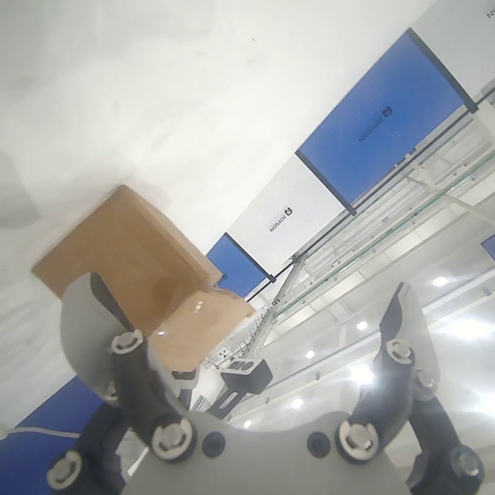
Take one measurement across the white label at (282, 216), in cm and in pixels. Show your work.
Real span ≈ 131.6 cm
Edges: (246, 251), (319, 181)
Apparent span = √((319 − 246)² + (251 − 181)²) = 101 px
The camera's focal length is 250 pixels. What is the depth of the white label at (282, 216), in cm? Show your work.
Distance from the camera = focal length × real span / apparent span = 250 × 131.6 / 101 = 325.7 cm
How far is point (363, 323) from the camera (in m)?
4.79
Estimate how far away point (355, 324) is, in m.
4.93
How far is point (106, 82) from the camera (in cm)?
9.5
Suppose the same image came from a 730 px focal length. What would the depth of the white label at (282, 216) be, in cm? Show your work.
Distance from the camera = focal length × real span / apparent span = 730 × 131.6 / 101 = 951.2 cm
